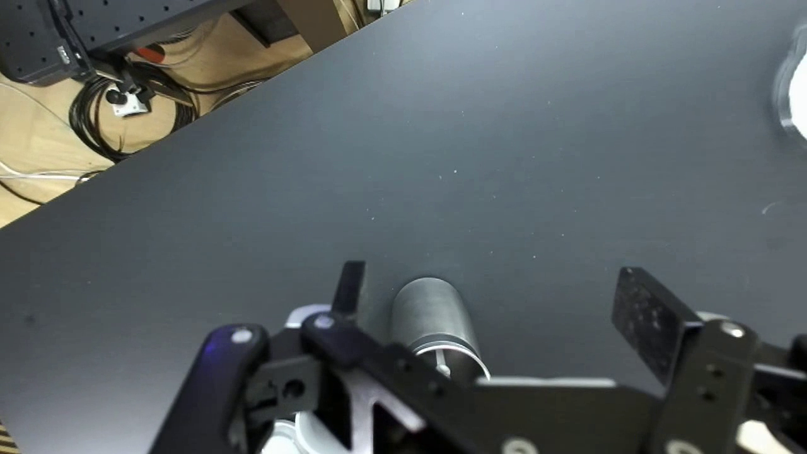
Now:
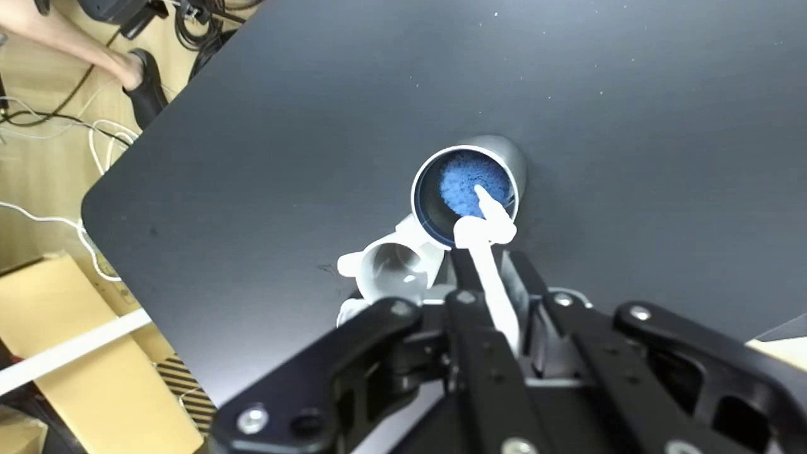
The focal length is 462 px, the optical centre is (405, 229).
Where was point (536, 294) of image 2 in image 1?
on the gripper
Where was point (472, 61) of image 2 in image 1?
[428, 207]
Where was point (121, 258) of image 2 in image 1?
out of view
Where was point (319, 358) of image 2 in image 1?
on the gripper
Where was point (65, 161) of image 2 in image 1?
out of view
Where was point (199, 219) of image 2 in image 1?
[96, 313]
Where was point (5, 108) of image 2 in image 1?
out of view
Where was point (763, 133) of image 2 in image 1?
hidden
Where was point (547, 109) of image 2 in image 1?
[488, 262]
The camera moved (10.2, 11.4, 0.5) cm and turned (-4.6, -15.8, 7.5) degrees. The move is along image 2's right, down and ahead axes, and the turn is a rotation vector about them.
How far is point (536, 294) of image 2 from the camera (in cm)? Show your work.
Match in image 1: it moves with the camera, so can't triangulate
Estimated depth ≈ 13.4 cm
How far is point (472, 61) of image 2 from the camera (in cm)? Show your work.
Match in image 1: (428, 207)
Lens distortion: small
Without the rotation = (428, 207) rotated by (4.6, 15.8, -7.5) degrees = (555, 156)
Shift in y = 156 − 61 = 95 px
Pixels from centre = 156 − 229 = -73 px
Depth = (focal length × move down − pixels from centre × move ahead) ÷ shift = (462 × 11.4 − (-73) × 0.5) ÷ 95 = (5266.8 − (-36.5)) ÷ 95 = 5303.3 ÷ 95 = 55.8 cm
